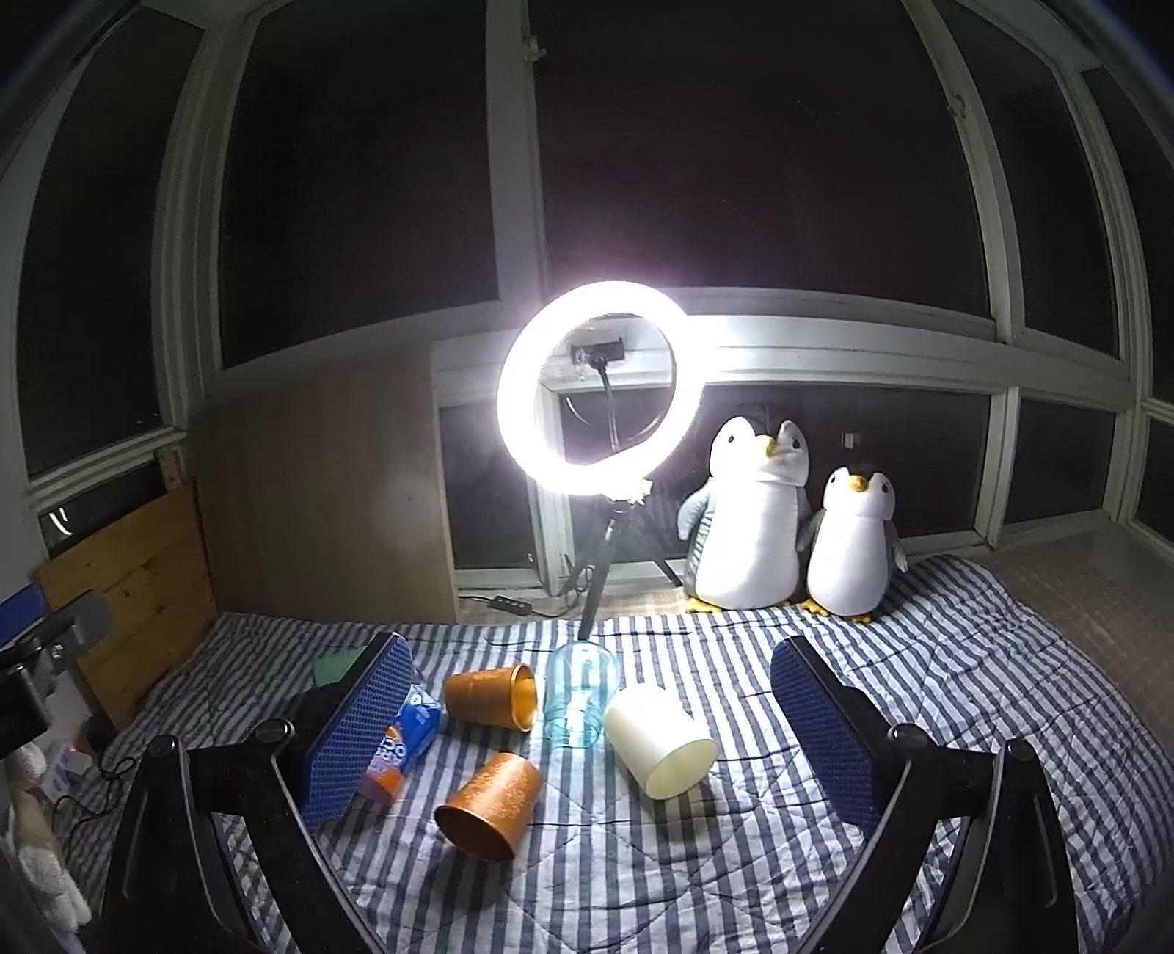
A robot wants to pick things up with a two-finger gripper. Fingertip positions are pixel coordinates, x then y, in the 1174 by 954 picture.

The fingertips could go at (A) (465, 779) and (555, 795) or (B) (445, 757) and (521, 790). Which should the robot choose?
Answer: A

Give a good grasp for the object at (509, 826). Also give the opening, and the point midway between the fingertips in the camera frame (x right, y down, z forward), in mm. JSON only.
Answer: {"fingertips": [[459, 784], [544, 820]], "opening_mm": 87, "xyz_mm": [-76, 251, 320]}

